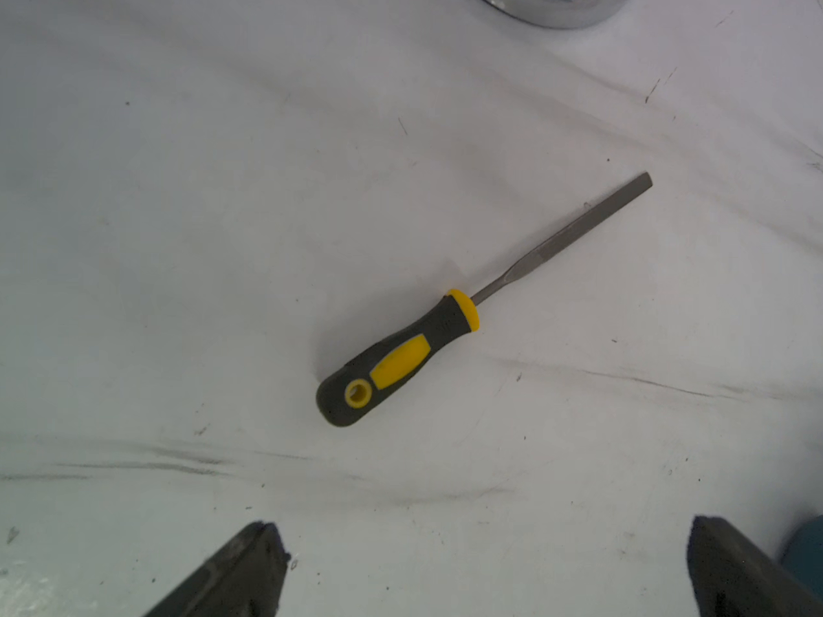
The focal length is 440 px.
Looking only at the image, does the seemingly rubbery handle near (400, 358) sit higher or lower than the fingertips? higher
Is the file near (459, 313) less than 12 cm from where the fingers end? yes
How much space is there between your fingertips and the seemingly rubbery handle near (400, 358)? ~6.2 cm
